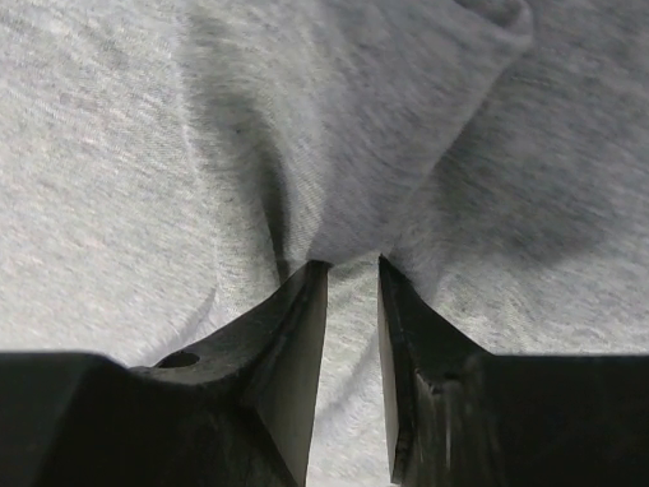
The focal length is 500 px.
Checking alignment with the grey fabric located at <508, 98>: does the arm go left or right?
[A] right
[B] left
A
